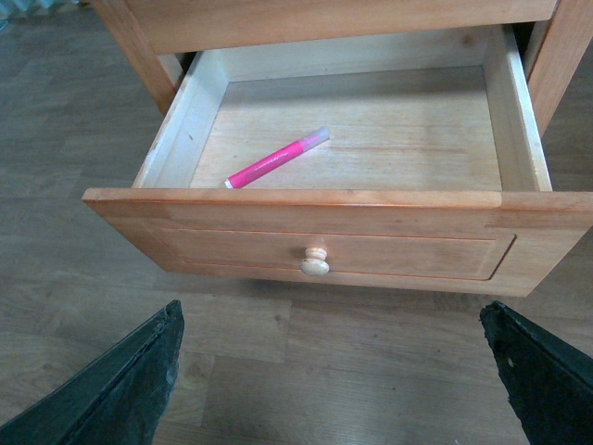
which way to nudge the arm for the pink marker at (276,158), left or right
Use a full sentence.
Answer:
In this image, the pink marker at (276,158) sits on the gripper's left.
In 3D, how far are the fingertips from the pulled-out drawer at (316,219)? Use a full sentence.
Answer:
The separation between the fingertips and the pulled-out drawer at (316,219) measures 175 millimetres.
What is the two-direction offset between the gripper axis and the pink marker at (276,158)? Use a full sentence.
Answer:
Move the gripper 32 millimetres to the left and 72 millimetres down.
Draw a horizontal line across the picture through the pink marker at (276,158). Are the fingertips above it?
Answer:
No.
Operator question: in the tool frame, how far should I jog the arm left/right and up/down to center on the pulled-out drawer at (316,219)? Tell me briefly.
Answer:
You'd move 6 millimetres to the right and 62 millimetres down.
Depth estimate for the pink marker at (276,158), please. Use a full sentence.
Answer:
The distance from the camera to the pink marker at (276,158) is 417 millimetres.
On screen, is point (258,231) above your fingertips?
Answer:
Yes.
